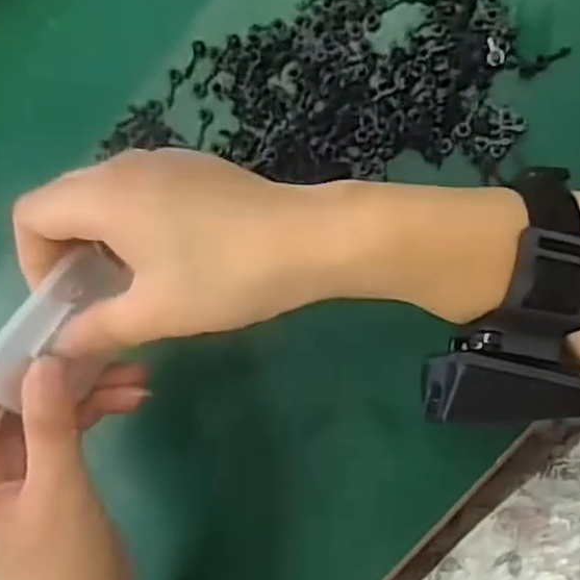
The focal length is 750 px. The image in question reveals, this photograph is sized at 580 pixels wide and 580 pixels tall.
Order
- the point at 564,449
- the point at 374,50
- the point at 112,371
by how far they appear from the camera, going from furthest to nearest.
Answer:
the point at 564,449 → the point at 374,50 → the point at 112,371

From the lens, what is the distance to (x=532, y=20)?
1.131ft

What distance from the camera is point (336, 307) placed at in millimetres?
359

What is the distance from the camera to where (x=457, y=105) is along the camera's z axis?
1.145ft

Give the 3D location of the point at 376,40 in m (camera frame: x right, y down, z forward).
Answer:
(0.041, -0.112, 0.359)

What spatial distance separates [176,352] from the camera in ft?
1.216

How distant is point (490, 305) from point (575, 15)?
0.517 feet

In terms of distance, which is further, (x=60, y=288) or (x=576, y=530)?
(x=576, y=530)

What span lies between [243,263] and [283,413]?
125 millimetres

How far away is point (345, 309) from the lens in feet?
1.178

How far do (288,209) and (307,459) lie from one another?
0.473ft

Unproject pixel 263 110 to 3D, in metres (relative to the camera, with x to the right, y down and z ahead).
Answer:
(-0.010, -0.081, 0.366)

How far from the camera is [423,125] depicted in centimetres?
35.2

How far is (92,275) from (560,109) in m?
0.218

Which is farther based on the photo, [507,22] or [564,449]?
[564,449]

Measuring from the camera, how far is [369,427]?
35.9 cm

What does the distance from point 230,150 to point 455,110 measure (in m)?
0.107

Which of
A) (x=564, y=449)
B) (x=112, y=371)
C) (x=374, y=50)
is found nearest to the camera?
(x=112, y=371)

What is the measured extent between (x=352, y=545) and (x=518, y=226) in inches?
7.09

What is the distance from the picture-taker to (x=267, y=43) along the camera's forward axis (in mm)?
368

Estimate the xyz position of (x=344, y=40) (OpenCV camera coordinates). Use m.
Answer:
(0.027, -0.112, 0.362)

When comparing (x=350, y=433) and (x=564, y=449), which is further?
(x=564, y=449)

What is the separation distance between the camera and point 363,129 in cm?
35.6
